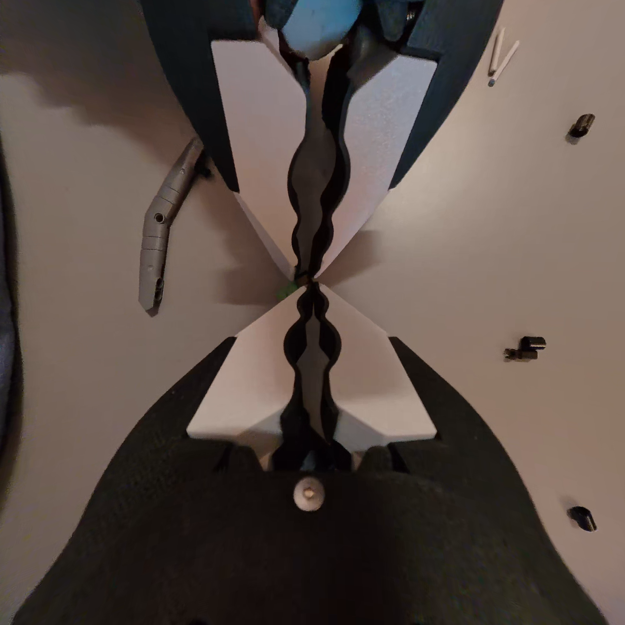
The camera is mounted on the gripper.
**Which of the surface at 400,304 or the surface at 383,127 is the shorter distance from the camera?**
I'd say the surface at 383,127.

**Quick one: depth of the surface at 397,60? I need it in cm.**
7.5 cm, roughly.

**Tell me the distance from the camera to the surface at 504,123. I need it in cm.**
15.1 cm from the camera.

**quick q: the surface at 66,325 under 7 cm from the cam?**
no

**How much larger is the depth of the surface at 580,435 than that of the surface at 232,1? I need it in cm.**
Around 8.3 cm, I think.

